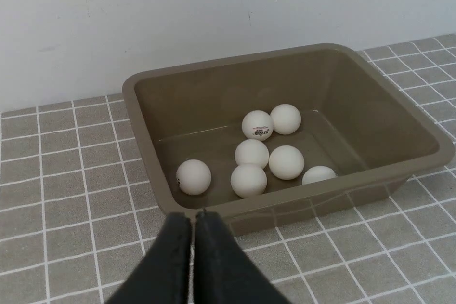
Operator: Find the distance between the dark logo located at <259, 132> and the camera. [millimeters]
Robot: Roughly 547 millimeters
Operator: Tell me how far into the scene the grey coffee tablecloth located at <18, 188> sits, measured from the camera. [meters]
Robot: Roughly 0.496 meters
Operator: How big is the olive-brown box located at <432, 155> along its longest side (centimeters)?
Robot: Roughly 29.9 centimeters
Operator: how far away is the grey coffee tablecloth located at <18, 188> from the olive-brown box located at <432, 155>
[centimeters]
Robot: Roughly 43.3 centimeters
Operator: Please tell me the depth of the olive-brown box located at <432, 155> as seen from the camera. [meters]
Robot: Roughly 0.414 meters
